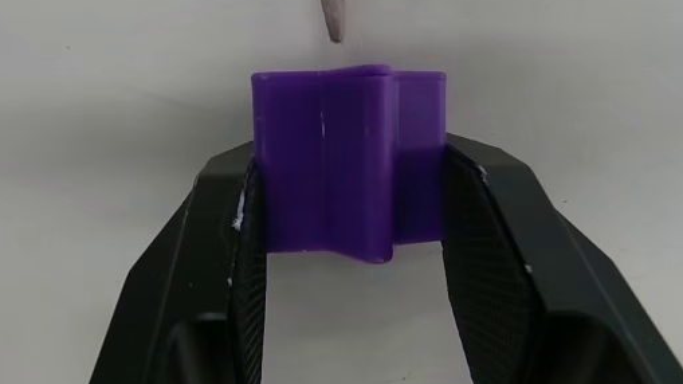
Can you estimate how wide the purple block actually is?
Approximately 3.0cm
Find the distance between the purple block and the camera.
Approximately 8.1cm
